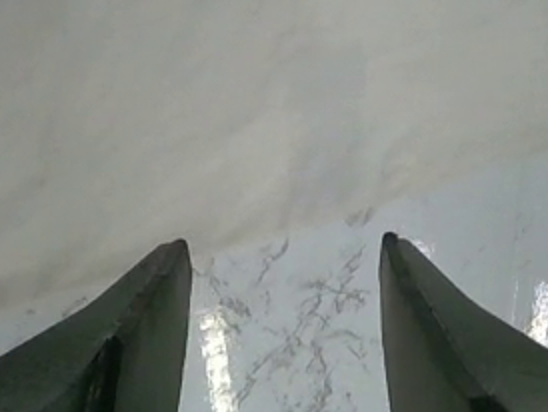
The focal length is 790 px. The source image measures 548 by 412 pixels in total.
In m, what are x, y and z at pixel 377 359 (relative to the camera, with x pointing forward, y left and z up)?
(0.347, -0.045, -0.067)

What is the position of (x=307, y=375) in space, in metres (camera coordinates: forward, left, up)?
(0.333, -0.014, -0.070)

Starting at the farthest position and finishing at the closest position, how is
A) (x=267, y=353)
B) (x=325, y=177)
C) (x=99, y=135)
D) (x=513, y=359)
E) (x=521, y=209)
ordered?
(x=521, y=209) → (x=267, y=353) → (x=325, y=177) → (x=99, y=135) → (x=513, y=359)

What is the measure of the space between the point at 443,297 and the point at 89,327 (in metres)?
0.050

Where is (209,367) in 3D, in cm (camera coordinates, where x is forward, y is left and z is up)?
(30.8, 2.5, -6.2)

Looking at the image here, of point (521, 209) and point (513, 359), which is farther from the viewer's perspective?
point (521, 209)

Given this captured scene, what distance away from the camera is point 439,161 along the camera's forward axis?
30.7 centimetres

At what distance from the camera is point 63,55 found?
0.748 feet

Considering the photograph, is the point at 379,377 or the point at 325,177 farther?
the point at 379,377

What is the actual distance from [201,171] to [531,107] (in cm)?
14.1

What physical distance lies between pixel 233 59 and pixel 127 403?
172 mm

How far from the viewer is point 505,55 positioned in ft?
0.971

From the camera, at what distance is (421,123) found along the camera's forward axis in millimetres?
295

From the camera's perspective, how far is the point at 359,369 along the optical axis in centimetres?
34.5

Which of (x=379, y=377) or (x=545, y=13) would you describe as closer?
(x=545, y=13)

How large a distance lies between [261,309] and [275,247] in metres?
0.028

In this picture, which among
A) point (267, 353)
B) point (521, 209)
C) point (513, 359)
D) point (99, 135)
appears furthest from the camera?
point (521, 209)

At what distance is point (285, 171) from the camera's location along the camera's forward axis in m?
0.280

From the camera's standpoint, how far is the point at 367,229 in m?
0.309

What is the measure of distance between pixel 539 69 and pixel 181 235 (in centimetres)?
15.5

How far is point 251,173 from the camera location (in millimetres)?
274

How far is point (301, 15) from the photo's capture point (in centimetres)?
25.3

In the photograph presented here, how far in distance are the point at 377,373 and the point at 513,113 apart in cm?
12.8
